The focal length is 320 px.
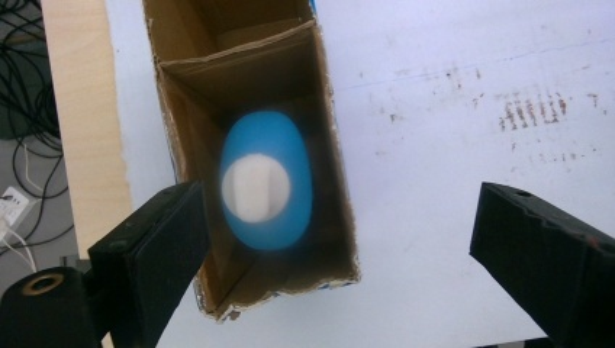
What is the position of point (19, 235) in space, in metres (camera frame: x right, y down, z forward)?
(-0.875, 0.189, 0.951)

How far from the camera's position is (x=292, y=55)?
0.210 meters

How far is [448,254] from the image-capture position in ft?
1.103

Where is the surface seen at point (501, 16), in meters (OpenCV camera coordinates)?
(0.211, -0.170, 0.337)

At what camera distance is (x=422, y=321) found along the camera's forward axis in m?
0.337

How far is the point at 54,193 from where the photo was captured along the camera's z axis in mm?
945

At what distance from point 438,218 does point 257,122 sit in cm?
24.4

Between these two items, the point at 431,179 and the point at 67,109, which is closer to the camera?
the point at 431,179

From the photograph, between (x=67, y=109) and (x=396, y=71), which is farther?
(x=67, y=109)

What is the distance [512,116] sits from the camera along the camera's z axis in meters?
0.334

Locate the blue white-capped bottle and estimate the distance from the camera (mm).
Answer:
(264, 180), 144 mm

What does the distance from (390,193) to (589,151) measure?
21.4 centimetres

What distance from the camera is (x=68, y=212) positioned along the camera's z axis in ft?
3.094

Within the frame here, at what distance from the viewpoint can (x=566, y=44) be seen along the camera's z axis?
33.3cm

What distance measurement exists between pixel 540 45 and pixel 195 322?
482mm

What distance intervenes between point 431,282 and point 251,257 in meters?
0.196

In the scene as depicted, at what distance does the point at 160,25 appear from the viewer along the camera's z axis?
0.640ft
